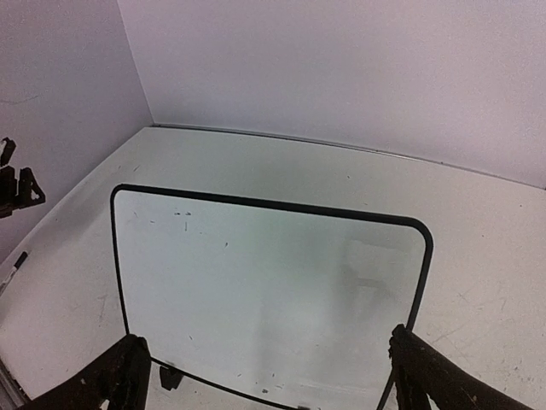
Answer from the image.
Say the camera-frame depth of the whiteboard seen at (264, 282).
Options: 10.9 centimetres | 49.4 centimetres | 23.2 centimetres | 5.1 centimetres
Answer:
23.2 centimetres
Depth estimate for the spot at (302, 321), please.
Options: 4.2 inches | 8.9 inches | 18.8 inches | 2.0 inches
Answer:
8.9 inches
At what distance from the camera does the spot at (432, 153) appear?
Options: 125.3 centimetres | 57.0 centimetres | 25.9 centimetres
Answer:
57.0 centimetres
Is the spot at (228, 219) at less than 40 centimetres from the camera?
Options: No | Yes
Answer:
Yes
